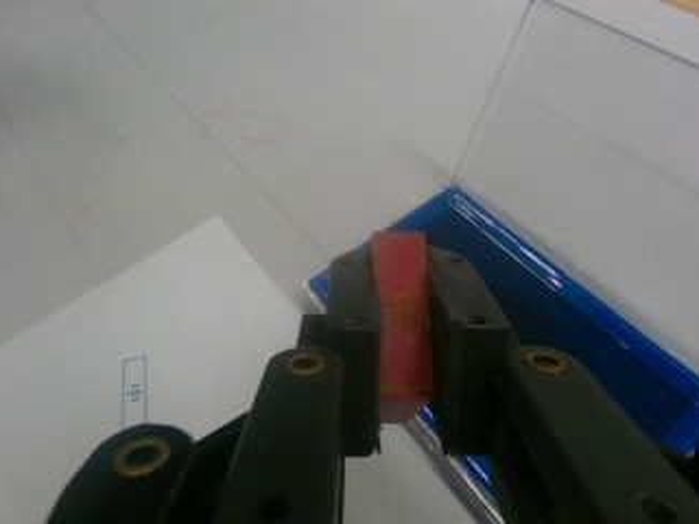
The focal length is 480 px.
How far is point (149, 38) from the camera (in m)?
0.347
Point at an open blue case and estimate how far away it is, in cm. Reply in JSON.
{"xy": [590, 317], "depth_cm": 17.9}
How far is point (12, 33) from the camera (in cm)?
36.4
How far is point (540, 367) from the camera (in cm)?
6.9
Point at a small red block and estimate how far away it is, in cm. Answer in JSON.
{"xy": [400, 317], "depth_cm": 9.2}
